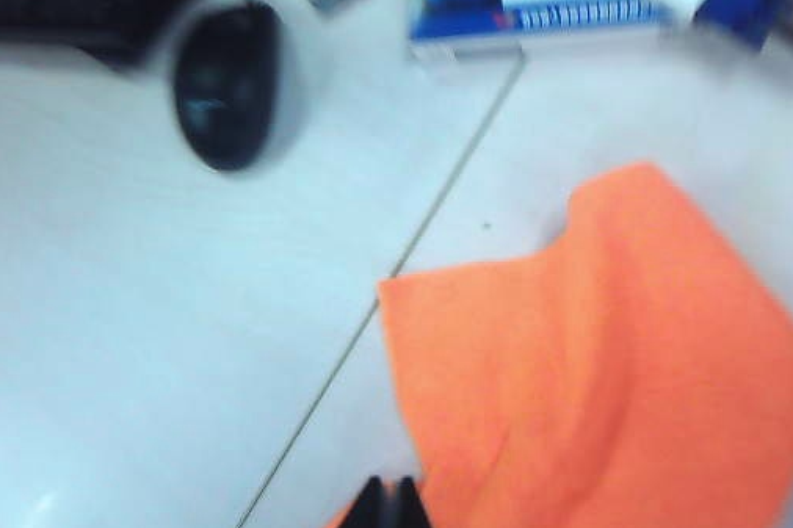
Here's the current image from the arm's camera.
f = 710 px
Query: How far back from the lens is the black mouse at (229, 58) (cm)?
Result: 42.1 centimetres or so.
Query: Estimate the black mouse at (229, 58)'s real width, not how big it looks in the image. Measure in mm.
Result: It measures about 60 millimetres.
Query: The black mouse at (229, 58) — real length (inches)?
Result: Estimated 4.0 inches.
